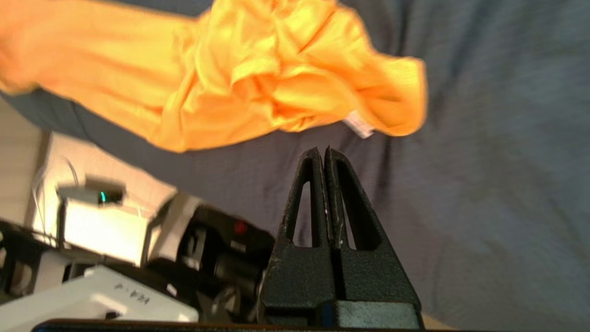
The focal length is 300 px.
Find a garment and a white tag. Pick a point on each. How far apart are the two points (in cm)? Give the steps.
Garment: at (244, 72), depth ≈ 27.9 cm
White tag: at (353, 120), depth ≈ 27.8 cm
Difference in the image plane ≈ 11.1 cm
Depth difference = 27.9 - 27.8 = 0.1 cm
Straight-line distance = √(difference in the image plane² + depth difference²) = √(11.1² + 0.1²) = 11.1 cm
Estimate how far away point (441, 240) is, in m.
0.252
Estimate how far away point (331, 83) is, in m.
0.279
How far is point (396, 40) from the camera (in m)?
0.281
